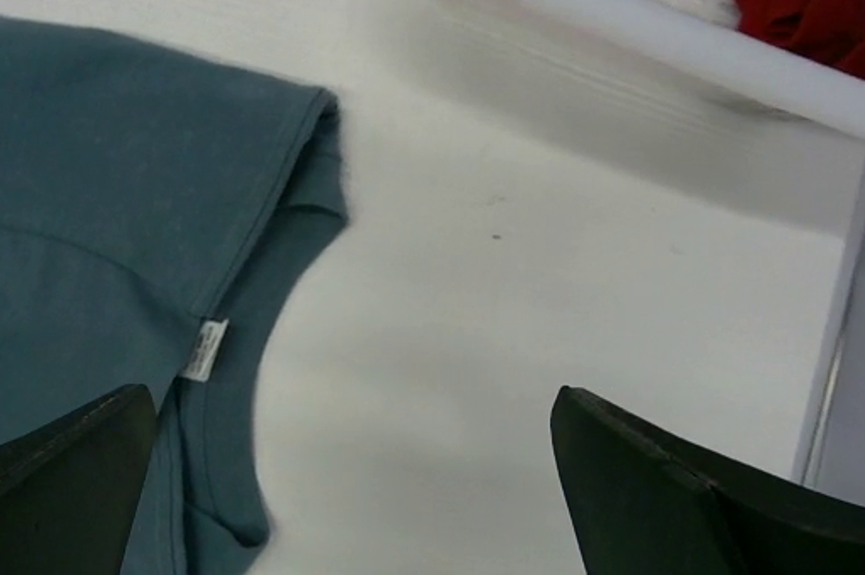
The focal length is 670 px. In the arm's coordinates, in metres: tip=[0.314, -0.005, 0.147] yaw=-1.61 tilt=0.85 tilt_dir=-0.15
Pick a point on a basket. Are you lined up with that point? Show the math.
Basket: at (627, 19)
Spot straight below the gripper: (314, 351)
Error right in the picture ≈ 0.092 m
Error up in the picture ≈ 0.109 m
Picture right, in the arm's axes = (cos(yaw), sin(yaw)) = (cos(-1.61), sin(-1.61)) = (-0.039, -0.999)
Picture up, in the arm's axes = (-sin(yaw), cos(yaw)) = (0.999, -0.039)
Move = error right × picture right + error up × picture up = 0.092 × (-0.039, -0.999) + 0.109 × (0.999, -0.039) = (0.105, -0.096) m
New position = tip + move = (0.314, -0.005) + (0.105, -0.096) = (0.419, -0.101) m
Distance to move = √(0.105² + (-0.096)²) = 0.142 m
Lined up (within 0.02 m)? 0.142 ≥ 0.02, so no
